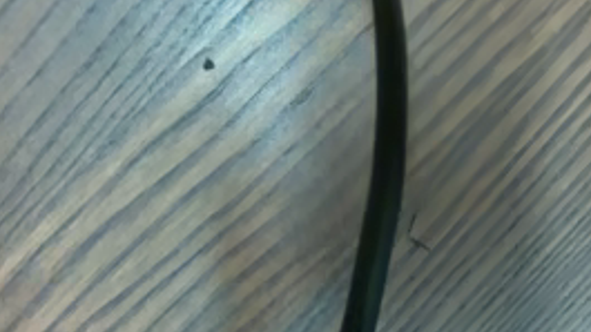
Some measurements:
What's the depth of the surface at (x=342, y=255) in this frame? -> About 21.4 centimetres
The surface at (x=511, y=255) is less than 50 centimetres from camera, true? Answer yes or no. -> Yes
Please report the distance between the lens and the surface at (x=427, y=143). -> About 21.1 centimetres
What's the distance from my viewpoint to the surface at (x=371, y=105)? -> About 21.0 centimetres
